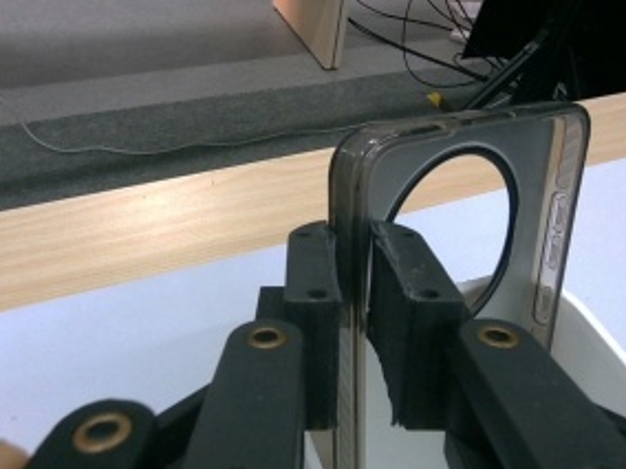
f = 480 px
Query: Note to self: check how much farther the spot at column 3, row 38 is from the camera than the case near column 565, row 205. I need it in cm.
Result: Depth difference is 157.3 cm.
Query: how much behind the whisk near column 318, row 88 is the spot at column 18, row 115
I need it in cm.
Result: I can't find the whisk in this picture.
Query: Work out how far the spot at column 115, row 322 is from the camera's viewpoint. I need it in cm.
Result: Maybe 24.0 cm.
